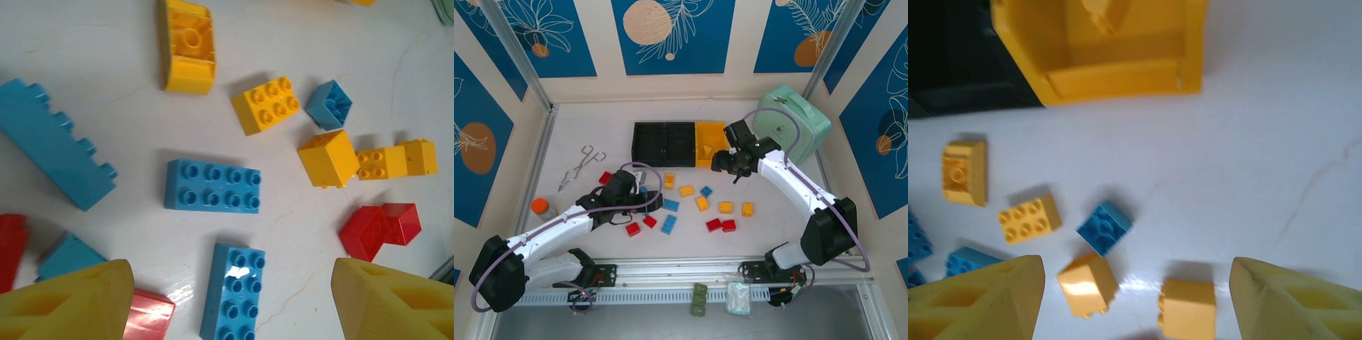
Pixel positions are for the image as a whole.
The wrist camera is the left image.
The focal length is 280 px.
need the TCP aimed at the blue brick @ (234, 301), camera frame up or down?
down

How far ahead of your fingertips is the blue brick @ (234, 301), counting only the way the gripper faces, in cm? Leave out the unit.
5.8

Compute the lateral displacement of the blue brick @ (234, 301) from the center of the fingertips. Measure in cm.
0.3 to the right

